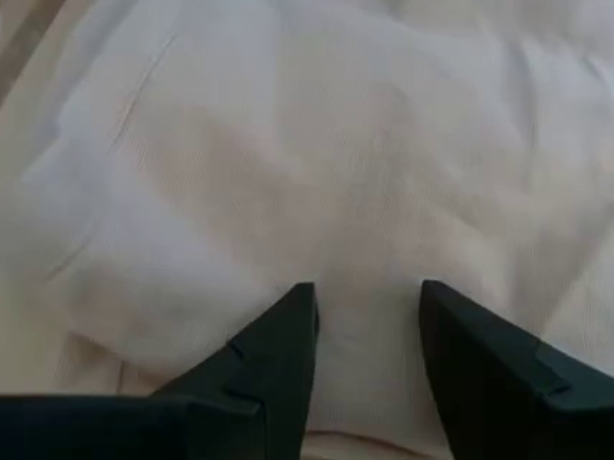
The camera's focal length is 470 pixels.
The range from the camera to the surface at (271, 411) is 6.2cm.
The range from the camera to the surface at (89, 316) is 11.5cm.
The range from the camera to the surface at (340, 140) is 12.9cm.
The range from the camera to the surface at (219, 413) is 4.1cm.
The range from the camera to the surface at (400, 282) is 11.8cm.
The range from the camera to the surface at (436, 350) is 9.1cm.
